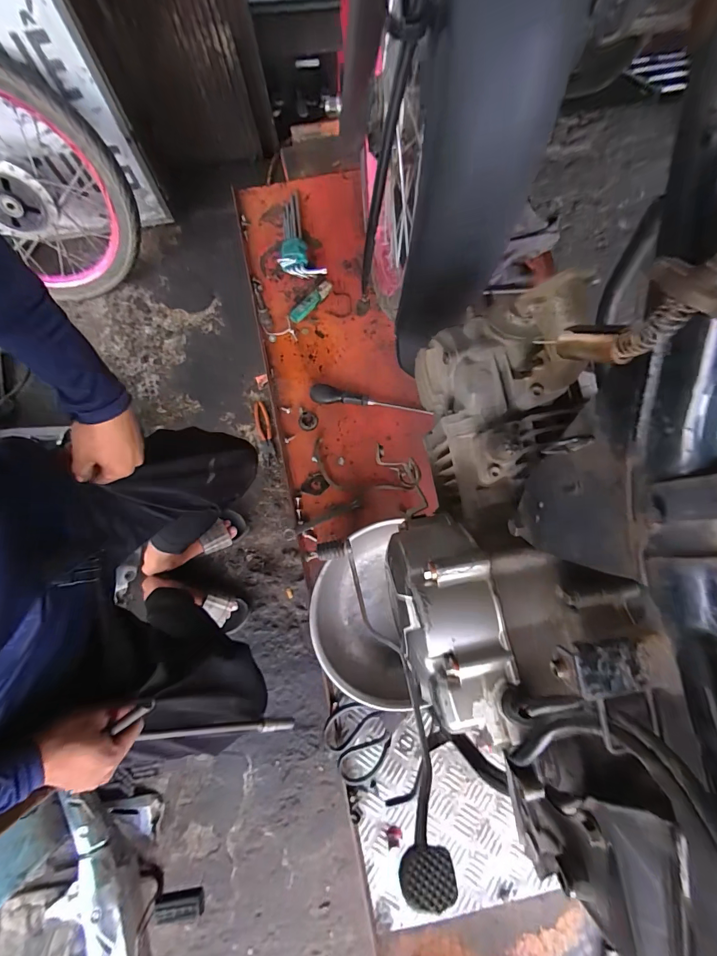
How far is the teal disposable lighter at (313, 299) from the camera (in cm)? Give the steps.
Edge pixels: (290, 321), (331, 283)
Physical size ~ 10.7 cm
Apparent size = sqrt((331 - 290)**2 + (321 - 283)**2) = 56 px
Focal length ~ 380 px
Depth = focal length * physical size / apparent size = 380 * 10.7 / 56 = 72.6 cm
